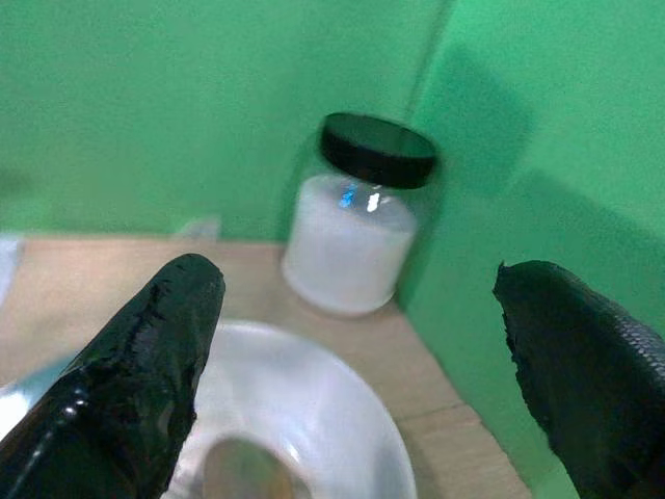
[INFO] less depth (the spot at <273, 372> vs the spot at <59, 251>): the spot at <273, 372>
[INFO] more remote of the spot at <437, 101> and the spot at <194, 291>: the spot at <437, 101>
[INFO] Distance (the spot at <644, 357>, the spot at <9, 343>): 12.8 inches
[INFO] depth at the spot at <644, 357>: 2.4 inches
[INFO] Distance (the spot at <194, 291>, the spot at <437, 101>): 11.8 inches
